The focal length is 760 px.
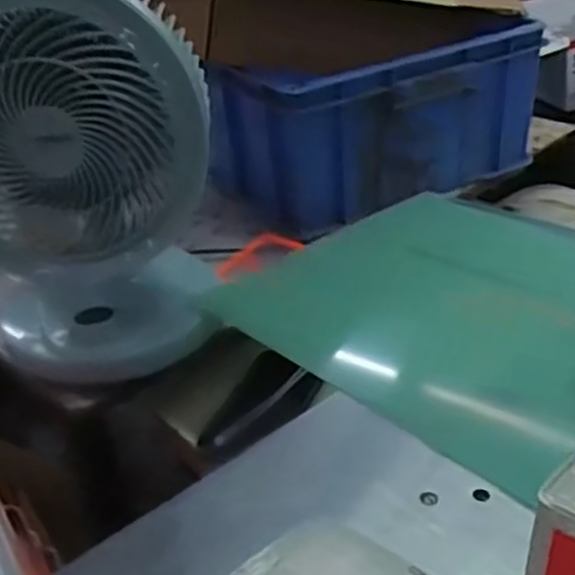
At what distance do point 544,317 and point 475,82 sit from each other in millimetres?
295

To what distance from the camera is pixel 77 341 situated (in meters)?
0.62

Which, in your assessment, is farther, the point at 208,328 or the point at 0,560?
the point at 208,328

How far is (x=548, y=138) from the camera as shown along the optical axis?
101.1 cm

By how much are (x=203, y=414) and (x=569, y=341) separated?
1.083ft

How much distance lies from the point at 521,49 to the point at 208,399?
51.0 cm

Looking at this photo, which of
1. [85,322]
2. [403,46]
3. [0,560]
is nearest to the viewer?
[0,560]

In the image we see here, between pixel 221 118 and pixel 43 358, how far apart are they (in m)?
0.38

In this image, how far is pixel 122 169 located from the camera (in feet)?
1.86

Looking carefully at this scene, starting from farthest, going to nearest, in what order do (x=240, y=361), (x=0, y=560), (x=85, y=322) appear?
1. (x=240, y=361)
2. (x=85, y=322)
3. (x=0, y=560)

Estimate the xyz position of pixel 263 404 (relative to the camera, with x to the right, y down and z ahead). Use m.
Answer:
(-0.021, 0.104, 0.666)

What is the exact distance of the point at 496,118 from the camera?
87.9 cm

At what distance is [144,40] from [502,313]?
0.37 metres

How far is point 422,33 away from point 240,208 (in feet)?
0.92

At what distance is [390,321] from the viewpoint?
671 mm

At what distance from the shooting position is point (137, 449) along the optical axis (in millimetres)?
859

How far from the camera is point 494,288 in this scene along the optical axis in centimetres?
67.5

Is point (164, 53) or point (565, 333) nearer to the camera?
point (164, 53)

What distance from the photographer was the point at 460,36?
85.3 centimetres

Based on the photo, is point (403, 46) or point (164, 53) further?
point (403, 46)

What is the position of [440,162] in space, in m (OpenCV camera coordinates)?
(0.171, -0.139, 0.864)

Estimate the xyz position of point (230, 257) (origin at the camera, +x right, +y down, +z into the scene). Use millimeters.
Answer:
(-60, -31, 785)

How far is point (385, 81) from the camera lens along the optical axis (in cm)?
77.6
